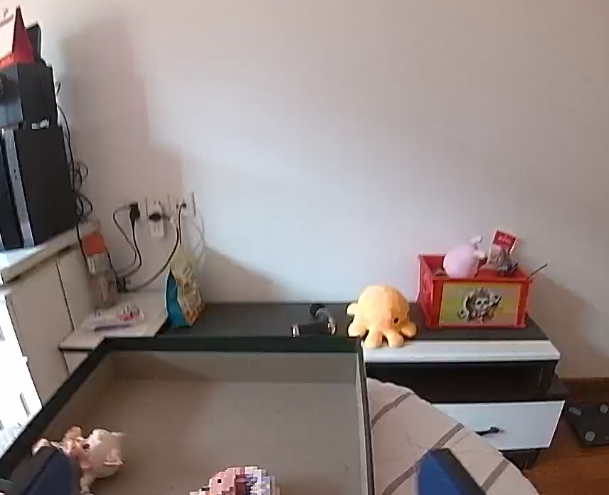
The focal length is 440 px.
Looking through the camera, the spot at pixel (437, 248) is about one hundred thirty-nine centimetres away.
The spot at pixel (513, 177) appears at a camera distance of one hundred thirty-one centimetres.
Straight-line distance, the spot at pixel (282, 310) to the spot at pixel (273, 241): twenty-two centimetres.
